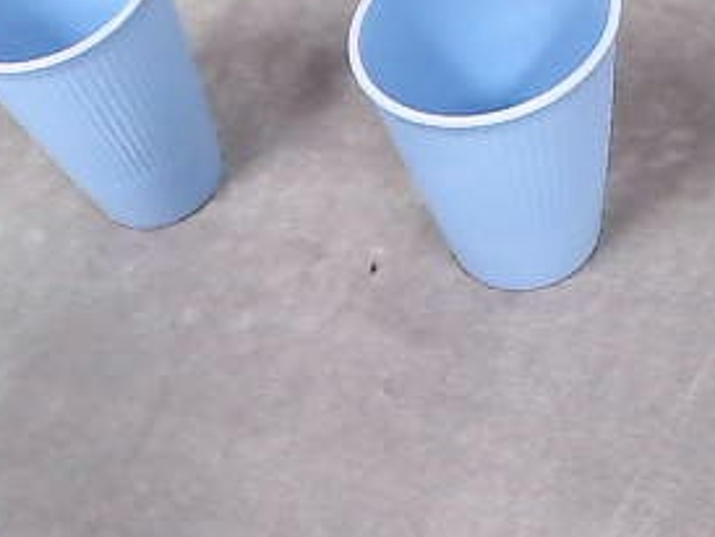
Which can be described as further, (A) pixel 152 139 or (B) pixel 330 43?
(B) pixel 330 43

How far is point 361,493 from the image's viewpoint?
395 mm

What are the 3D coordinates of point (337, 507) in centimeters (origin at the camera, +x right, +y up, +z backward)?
(-0.7, -8.1, -39.5)

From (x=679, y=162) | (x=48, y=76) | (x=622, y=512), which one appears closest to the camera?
(x=622, y=512)

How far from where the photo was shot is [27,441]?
1.450 ft

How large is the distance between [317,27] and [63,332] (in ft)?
0.58

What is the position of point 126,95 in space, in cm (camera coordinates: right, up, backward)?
(-8.1, 6.1, -42.1)

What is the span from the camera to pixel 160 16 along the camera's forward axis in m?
0.42

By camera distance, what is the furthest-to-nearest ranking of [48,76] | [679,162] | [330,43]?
[330,43], [679,162], [48,76]

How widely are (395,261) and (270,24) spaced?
153 millimetres

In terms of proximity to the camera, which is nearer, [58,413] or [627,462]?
[627,462]

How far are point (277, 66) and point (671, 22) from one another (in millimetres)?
167

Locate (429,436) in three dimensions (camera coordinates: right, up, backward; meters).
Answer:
(0.025, -0.058, -0.401)

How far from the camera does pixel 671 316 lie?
40.5 cm

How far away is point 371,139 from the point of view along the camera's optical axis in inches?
19.20

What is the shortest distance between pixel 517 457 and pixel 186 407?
0.13 metres

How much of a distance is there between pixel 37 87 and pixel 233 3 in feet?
0.56

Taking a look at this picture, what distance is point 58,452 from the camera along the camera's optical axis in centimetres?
43.6

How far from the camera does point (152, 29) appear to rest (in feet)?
1.36

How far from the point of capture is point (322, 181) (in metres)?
0.48

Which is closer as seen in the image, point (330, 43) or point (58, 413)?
point (58, 413)

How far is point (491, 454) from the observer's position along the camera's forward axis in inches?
15.41

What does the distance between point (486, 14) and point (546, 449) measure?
14.8cm
